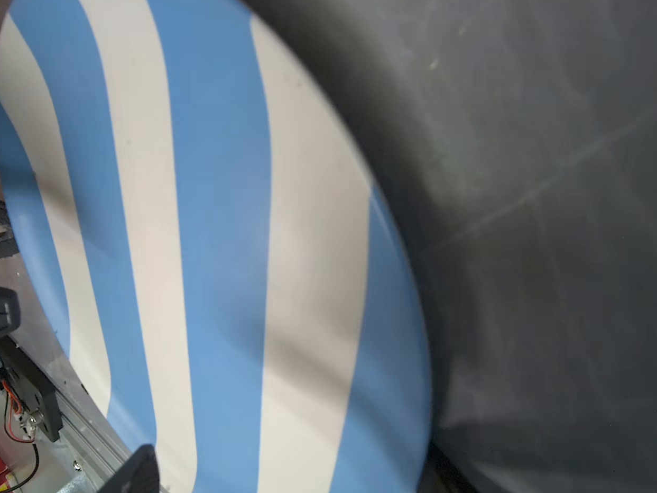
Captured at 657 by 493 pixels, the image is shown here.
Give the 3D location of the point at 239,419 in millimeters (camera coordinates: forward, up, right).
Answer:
(121, -57, -32)

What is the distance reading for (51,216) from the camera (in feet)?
0.492

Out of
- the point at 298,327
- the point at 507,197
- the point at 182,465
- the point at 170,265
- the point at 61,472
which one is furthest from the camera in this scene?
the point at 61,472

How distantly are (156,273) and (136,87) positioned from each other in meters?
0.058

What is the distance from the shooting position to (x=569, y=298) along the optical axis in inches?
2.80

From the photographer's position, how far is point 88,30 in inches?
3.65

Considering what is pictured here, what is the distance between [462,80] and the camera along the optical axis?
0.222 feet

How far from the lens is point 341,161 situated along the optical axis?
0.074 m

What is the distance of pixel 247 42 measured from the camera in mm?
73

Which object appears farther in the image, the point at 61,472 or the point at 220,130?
the point at 61,472

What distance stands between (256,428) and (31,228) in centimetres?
14.5

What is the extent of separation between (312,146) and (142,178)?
63mm

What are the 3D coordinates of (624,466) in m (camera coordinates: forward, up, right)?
(0.076, -0.041, 0.058)

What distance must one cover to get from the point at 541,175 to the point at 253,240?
0.062 metres

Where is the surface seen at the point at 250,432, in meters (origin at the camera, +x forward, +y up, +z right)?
(0.120, -0.061, -0.028)

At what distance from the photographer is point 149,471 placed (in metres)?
0.081

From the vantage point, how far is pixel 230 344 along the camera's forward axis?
111 mm

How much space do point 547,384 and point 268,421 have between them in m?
0.077

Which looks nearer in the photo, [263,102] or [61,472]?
[263,102]

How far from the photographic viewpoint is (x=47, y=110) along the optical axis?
12.0 centimetres

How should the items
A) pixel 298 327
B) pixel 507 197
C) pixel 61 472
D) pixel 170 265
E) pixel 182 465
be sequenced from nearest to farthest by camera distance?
pixel 507 197
pixel 298 327
pixel 170 265
pixel 182 465
pixel 61 472

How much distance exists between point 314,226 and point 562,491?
78mm

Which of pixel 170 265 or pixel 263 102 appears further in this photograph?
pixel 170 265
